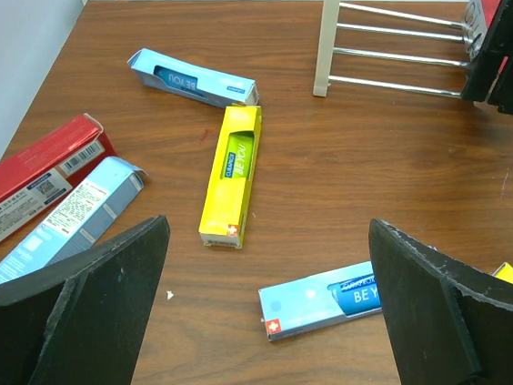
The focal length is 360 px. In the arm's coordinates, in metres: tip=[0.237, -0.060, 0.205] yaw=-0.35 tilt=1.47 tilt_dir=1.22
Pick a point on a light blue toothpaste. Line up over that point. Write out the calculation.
Light blue toothpaste: pixel (331, 298)
Going straight down, the gripper lands at: (276, 320)
Error right in the image: about 0.045 m
Error up in the image: about 0.017 m
Image right, in the arm's axes = (cos(yaw), sin(yaw)) = (cos(-0.35), sin(-0.35)) = (0.939, -0.343)
Image up, in the arm's axes = (-sin(yaw), cos(yaw)) = (0.343, 0.939)
Move = error right * image right + error up * image up = 0.045 * (0.939, -0.343) + 0.017 * (0.343, 0.939) = (0.048, 0.001) m
Target = tip + move = (0.237, -0.060) + (0.048, 0.001) = (0.285, -0.059) m
Length of the move = sqrt(0.048^2 + 0.001^2) = 0.048 m
Lined up before moving (within 0.02 m)? 0.048 >= 0.02, so no
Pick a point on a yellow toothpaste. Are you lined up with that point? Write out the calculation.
Yellow toothpaste: pixel (231, 176)
Going straight down, the gripper lands at: (276, 320)
Error right in the image: about -0.047 m
Error up in the image: about 0.139 m
Image right, in the arm's axes = (cos(yaw), sin(yaw)) = (cos(-0.35), sin(-0.35)) = (0.939, -0.343)
Image up, in the arm's axes = (-sin(yaw), cos(yaw)) = (0.343, 0.939)
Move = error right * image right + error up * image up = -0.047 * (0.939, -0.343) + 0.139 * (0.343, 0.939) = (0.004, 0.147) m
Target = tip + move = (0.237, -0.060) + (0.004, 0.147) = (0.241, 0.087) m
Length of the move = sqrt(0.004^2 + 0.147^2) = 0.147 m
Lined up (within 0.02 m)? 0.147 >= 0.02, so no
